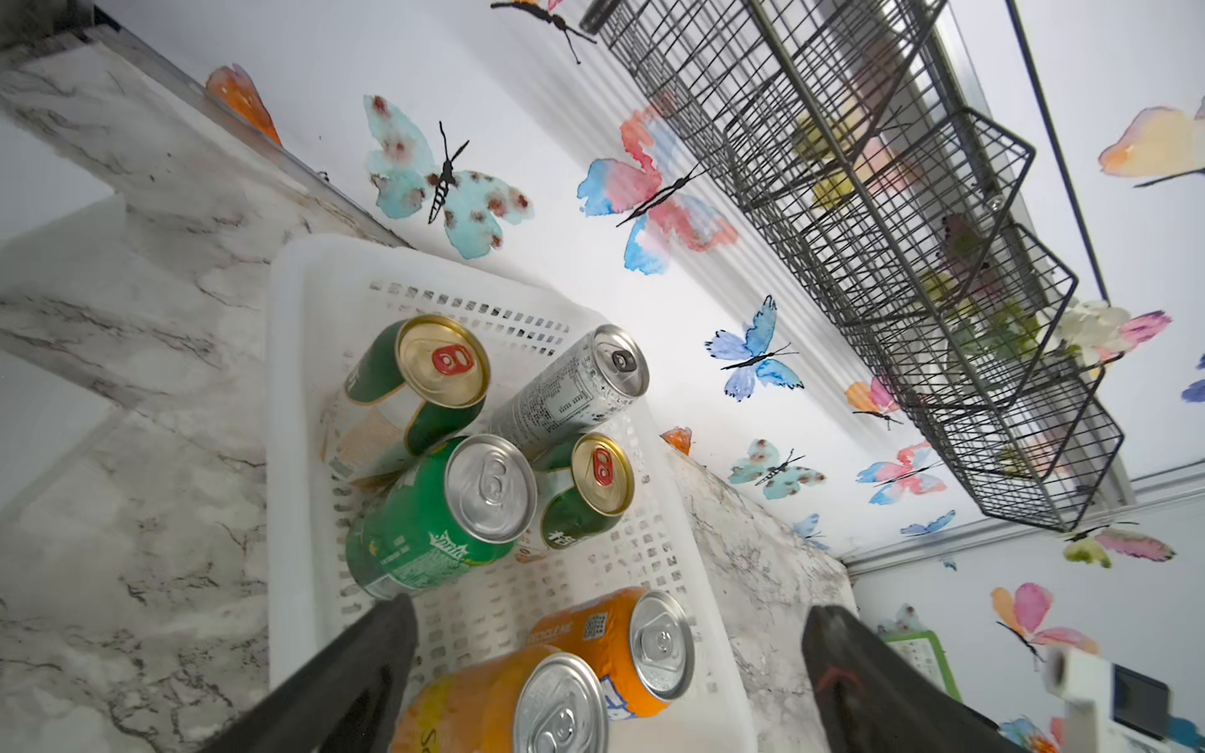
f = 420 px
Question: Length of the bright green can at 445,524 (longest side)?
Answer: 0.12 m

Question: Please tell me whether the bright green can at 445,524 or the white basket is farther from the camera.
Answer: the white basket

